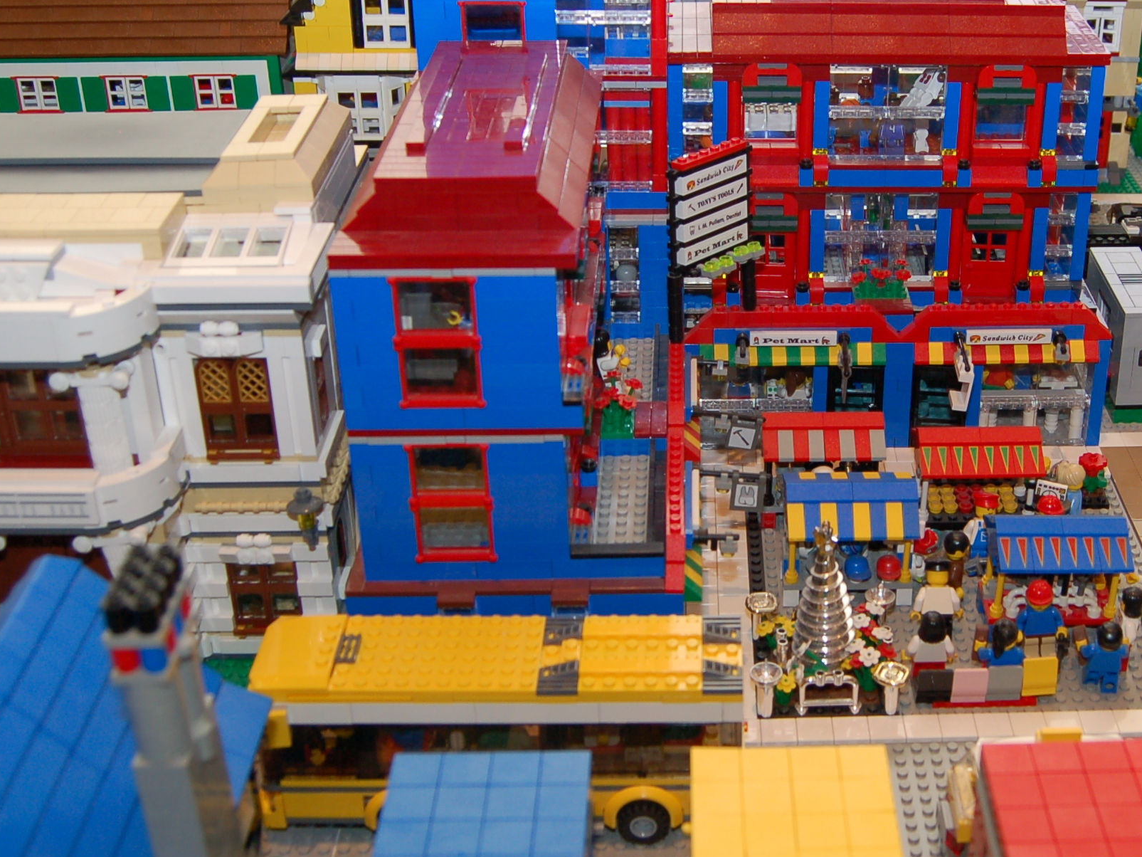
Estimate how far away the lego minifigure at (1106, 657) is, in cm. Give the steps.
Edge pixels: (1107, 621), (1107, 694)
Physical size ≈ 3.4 cm
Size in the image = 694 - 621 = 73 px
Focal length ≈ 1600 px
Depth = focal length · physical size / size in the image = 1600 · 3.4 / 73 = 74.5 cm
